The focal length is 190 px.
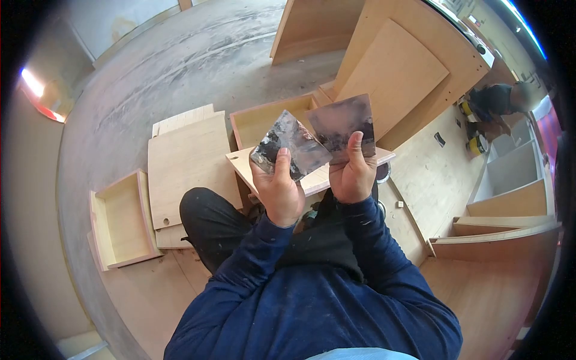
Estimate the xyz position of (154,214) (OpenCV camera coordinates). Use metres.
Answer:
(-0.611, 0.166, 0.682)

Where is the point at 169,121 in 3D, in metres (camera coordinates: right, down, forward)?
(-0.610, -0.298, 0.794)

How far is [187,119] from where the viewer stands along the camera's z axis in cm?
80.2

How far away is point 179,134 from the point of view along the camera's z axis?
77.5cm

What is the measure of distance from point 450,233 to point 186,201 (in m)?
1.430

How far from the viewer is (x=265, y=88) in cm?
102.5

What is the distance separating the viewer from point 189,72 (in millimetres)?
988

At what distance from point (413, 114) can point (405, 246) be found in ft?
2.382

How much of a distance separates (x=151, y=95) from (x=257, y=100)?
2.495 feet

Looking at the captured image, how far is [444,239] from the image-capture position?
63.7 cm

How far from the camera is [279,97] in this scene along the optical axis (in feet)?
3.329

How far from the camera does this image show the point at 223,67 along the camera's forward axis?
1.011 metres

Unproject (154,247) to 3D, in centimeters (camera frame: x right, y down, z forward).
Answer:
(-59.3, 30.6, 63.0)

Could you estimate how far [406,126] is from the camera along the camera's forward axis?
649 mm

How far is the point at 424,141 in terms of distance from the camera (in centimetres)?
96.3
